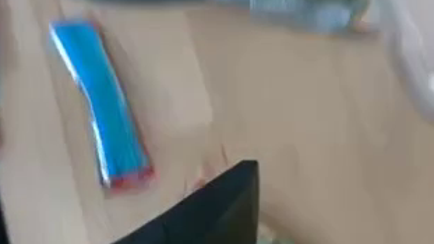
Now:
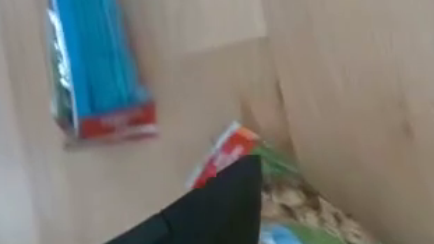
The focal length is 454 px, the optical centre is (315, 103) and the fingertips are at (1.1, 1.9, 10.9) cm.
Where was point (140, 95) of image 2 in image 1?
[144, 162]
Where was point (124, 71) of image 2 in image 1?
[134, 150]
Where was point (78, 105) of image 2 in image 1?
[109, 170]
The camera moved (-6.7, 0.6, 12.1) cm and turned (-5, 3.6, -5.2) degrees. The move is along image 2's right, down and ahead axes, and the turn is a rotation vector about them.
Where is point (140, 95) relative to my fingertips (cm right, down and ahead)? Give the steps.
Match in image 1: (144, 162)
Lens distortion: small
Corrected for the turn = (144, 162) rotated by (5, -3.6, 5.2) degrees = (109, 106)
Disparity in x = 109 - 140 = -31 px
Pixels from centre = 109 - 315 = -206 px
Depth = (focal length * move right - pixels from centre * move ahead) / disparity = (454 * (-6.7) - (-206) * 12.1) / (-31) = (-3041.8 - (-2492.6)) / (-31) = -549.2 / (-31) = 17.7 cm
Right of the camera = (x - centre x) * depth / focal length = (140 - 315) * 17.7 / 454 = -6.8 cm
Down from the camera = (y - centre y) * depth / focal length = (95 - 103) * 17.7 / 454 = -0.3 cm
From the fingertips = (right, down, depth) - fingertips = (-6.8, -0.3, 17.7) - (1.1, 1.9, 10.9) = (-7.9, -2.2, 6.8) cm
If I closed now, would that point be between the fingertips? no
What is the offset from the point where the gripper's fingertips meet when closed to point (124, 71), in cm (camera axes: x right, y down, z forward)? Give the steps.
Match in image 1: (134, 150)
Lens distortion: small
Corrected for the turn = (134, 150) rotated by (5, -3.6, 5.2) degrees = (99, 93)
Disparity in x = 99 - 124 = -25 px
Pixels from centre = 99 - 315 = -216 px
Depth = (focal length * move right - pixels from centre * move ahead) / disparity = (454 * (-6.7) - (-216) * 12.1) / (-25) = (-3041.8 - (-2613.6)) / (-25) = -428.2 / (-25) = 17.1 cm
Right of the camera = (x - centre x) * depth / focal length = (124 - 315) * 17.1 / 454 = -7.2 cm
Down from the camera = (y - centre y) * depth / focal length = (71 - 103) * 17.1 / 454 = -1.2 cm
From the fingertips = (right, down, depth) - fingertips = (-7.2, -1.2, 17.1) - (1.1, 1.9, 10.9) = (-8.3, -3.1, 6.2) cm
If I closed now, would that point be between the fingertips? no
